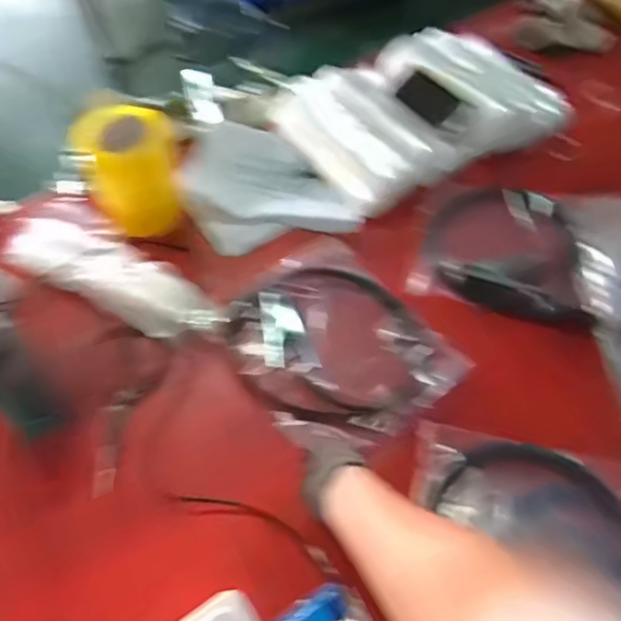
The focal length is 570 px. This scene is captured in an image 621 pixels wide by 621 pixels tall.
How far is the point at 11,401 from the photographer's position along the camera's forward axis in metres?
0.656

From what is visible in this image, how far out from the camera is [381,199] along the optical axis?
0.839 metres

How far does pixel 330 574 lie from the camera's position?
569 millimetres

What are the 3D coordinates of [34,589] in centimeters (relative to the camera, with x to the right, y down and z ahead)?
(-29.4, 29.7, 60.9)

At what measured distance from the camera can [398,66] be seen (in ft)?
3.627

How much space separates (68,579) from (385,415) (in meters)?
0.397

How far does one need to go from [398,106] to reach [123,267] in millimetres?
551

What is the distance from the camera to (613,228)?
2.857ft

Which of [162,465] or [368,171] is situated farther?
[368,171]

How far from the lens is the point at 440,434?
2.288 feet

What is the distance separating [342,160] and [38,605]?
70.1cm

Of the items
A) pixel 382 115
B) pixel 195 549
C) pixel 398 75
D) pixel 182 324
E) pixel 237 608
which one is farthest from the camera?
pixel 398 75

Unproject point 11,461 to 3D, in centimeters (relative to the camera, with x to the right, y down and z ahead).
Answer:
(-33.8, 17.1, 64.4)

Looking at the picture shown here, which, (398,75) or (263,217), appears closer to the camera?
(263,217)

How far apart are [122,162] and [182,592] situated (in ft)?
1.842

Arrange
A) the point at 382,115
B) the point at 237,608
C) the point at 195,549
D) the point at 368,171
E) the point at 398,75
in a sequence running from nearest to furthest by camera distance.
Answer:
1. the point at 237,608
2. the point at 195,549
3. the point at 368,171
4. the point at 382,115
5. the point at 398,75

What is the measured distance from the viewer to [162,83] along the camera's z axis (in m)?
1.973

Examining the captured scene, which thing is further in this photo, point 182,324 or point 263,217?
point 263,217

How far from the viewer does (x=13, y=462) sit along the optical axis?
0.645 m

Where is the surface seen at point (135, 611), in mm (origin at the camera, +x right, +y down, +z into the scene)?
(-195, 335, 636)

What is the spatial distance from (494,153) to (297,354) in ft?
2.204

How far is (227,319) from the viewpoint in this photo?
30.08 inches

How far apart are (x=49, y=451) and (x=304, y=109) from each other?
2.179 feet
